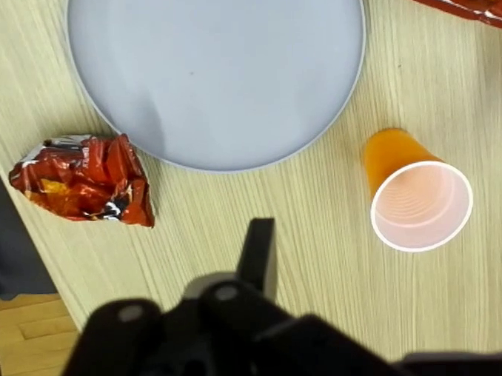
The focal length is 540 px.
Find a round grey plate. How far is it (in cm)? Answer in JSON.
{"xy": [215, 13], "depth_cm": 49.2}
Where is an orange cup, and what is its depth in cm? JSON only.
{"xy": [422, 191], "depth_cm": 57.3}
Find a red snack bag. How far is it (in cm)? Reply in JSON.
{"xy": [76, 176], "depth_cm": 48.8}
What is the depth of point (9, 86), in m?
0.508
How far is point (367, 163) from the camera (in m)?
0.548
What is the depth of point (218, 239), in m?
0.610
